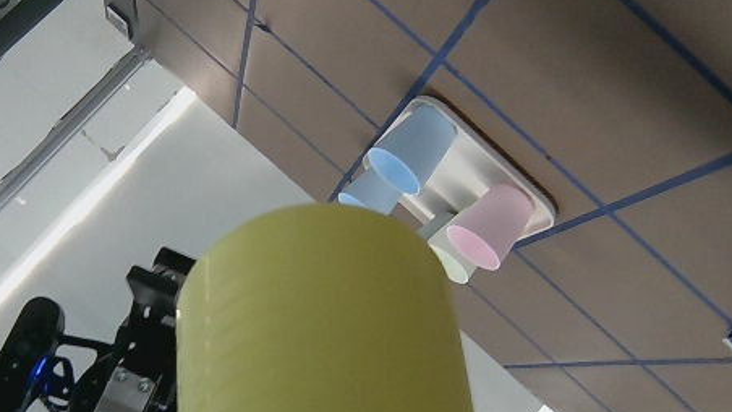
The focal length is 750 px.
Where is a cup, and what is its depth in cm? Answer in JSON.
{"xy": [486, 229], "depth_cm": 86.7}
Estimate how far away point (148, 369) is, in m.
0.41
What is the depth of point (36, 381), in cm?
46.7
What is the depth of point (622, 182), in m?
0.74
